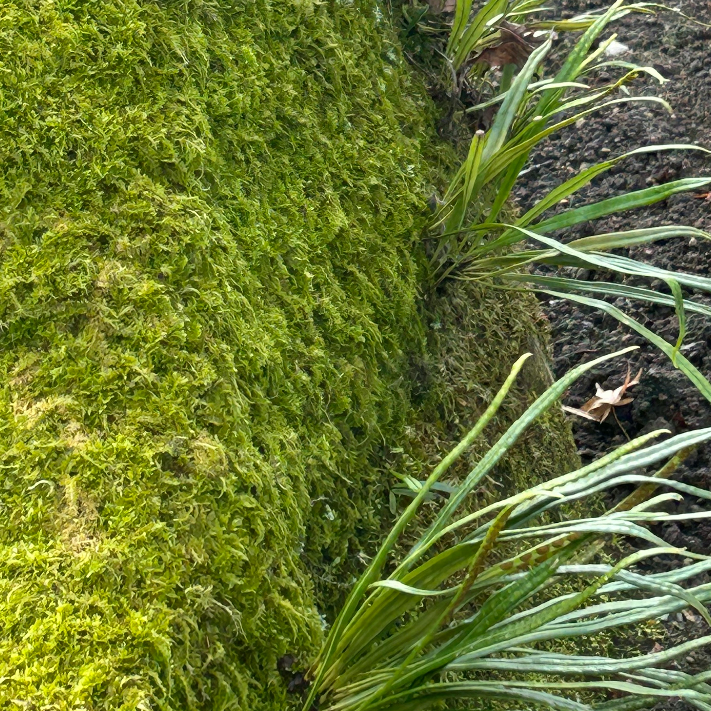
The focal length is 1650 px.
The range from the camera to the dried plant debris at column 607, row 399 is 98.1 cm.
